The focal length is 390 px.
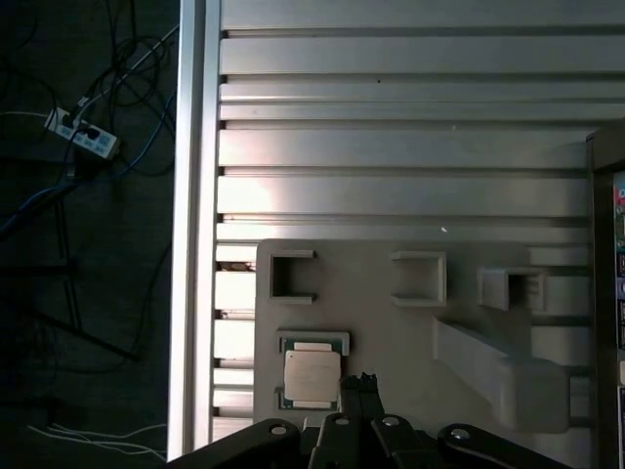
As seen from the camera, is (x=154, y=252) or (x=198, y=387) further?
(x=154, y=252)

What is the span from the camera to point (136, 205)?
46.59 inches

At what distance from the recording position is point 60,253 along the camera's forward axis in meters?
1.18

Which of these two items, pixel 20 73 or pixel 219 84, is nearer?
pixel 219 84

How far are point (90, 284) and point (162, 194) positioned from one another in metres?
0.36

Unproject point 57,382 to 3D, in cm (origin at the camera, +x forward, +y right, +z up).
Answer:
(118.2, -78.3, -43.4)

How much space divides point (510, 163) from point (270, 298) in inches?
8.60

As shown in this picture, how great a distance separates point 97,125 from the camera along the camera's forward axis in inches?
47.11

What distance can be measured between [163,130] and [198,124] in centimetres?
95.9

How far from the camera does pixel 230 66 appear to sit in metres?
0.33

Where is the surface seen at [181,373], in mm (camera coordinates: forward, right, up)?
(314, -105, -107)

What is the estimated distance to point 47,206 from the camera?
1.04m

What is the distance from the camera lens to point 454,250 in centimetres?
30.5

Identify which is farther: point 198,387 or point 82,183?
point 82,183

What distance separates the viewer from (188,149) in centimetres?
32.3

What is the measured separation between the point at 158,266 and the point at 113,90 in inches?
22.40

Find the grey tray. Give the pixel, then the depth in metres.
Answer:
(401, 342), 0.303 metres

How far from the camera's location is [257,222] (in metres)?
0.32
